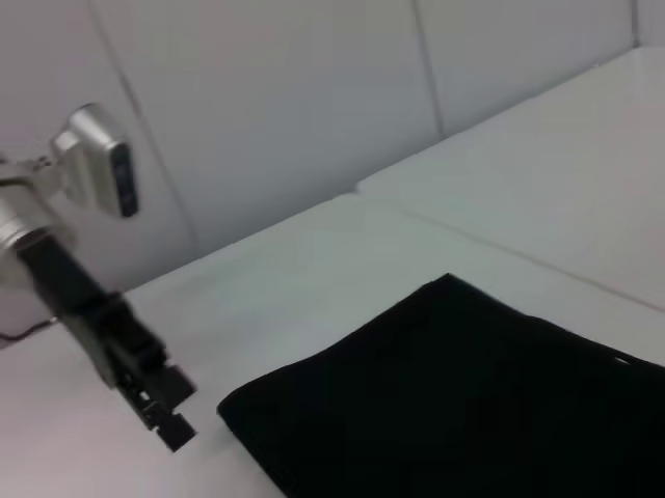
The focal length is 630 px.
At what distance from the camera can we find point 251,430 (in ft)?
1.537

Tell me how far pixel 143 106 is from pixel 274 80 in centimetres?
17.0

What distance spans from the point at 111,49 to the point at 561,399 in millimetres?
616

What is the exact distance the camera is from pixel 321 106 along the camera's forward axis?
0.867 m

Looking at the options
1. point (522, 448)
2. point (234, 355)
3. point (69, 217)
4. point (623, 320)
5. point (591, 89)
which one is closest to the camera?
point (522, 448)

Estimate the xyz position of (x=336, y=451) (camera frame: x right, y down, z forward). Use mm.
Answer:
(-2, 136, 425)

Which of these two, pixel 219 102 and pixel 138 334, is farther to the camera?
pixel 219 102

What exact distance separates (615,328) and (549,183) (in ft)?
0.927

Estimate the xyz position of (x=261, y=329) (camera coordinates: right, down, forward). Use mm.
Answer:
(-74, 75, 603)

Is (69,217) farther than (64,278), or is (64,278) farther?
(69,217)

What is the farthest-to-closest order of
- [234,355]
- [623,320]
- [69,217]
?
[69,217]
[234,355]
[623,320]

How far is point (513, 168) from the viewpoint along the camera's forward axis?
2.542 feet

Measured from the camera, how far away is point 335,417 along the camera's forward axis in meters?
0.456

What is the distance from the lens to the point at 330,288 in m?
0.636

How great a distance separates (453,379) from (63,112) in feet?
1.815

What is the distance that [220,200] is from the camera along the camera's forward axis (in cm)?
85.4

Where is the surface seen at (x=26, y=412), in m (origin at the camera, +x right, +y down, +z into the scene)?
(-0.288, 0.150, 0.587)

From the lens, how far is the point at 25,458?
1.713 feet

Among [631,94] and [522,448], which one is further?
[631,94]

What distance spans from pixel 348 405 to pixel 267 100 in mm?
494

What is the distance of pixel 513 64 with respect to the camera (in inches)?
38.40

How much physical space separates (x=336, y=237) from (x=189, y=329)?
8.06 inches

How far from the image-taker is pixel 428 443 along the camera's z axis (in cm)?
41.0
